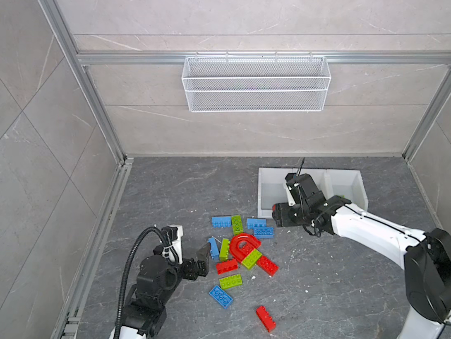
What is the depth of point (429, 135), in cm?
116.2
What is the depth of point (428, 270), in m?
0.454
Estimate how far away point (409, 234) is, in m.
0.522
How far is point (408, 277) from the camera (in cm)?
49.9
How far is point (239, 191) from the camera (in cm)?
112.1
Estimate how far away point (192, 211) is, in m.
1.065
